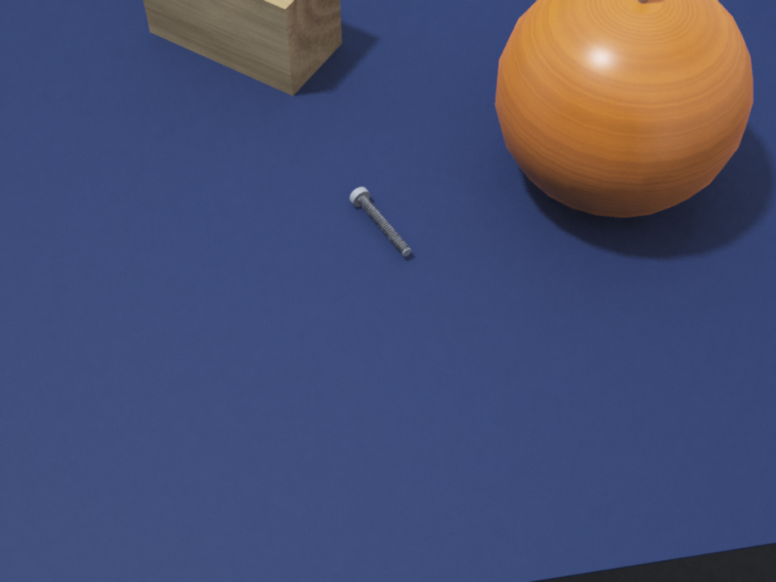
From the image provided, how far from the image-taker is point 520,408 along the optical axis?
287 millimetres

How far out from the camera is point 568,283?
310mm

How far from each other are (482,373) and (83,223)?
12.0 cm

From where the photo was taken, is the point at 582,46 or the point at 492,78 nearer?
the point at 582,46

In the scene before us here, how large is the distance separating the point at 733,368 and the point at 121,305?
16.1 cm

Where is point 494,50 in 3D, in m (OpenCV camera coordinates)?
(0.034, -0.076, 0.364)

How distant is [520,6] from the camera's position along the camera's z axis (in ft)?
1.237

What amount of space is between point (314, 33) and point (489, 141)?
62 mm

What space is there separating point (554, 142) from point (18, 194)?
15.3cm

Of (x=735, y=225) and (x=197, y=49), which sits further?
(x=197, y=49)

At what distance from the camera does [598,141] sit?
28.2cm

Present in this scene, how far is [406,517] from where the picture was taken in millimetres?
270

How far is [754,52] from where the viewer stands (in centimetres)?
36.4

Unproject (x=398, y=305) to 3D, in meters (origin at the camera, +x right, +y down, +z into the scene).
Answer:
(0.003, 0.004, 0.306)

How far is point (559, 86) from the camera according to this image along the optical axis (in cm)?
28.3

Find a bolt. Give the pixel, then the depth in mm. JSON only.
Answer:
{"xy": [375, 215], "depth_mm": 319}

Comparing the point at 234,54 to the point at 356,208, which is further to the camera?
the point at 234,54

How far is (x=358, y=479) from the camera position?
0.275 metres
